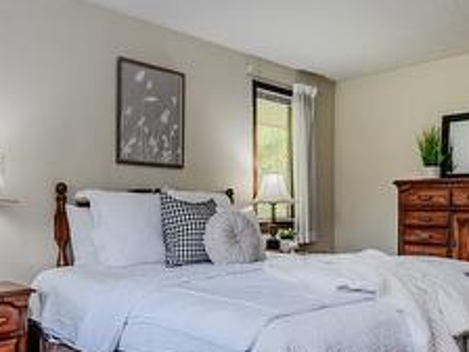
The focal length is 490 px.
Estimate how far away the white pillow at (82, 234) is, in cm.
314.8
